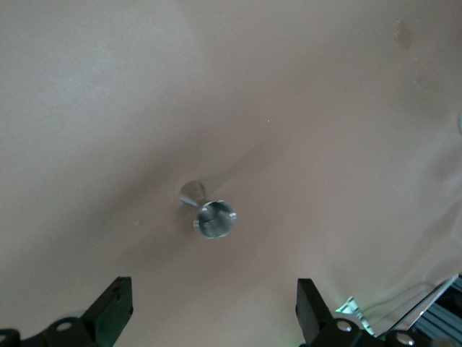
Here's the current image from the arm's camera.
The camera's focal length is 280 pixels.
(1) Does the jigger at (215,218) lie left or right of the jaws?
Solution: left
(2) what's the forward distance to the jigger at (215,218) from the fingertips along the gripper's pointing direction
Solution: roughly 19.3 cm
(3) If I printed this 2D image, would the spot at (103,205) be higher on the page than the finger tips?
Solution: yes
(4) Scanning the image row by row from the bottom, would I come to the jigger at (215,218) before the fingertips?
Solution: no
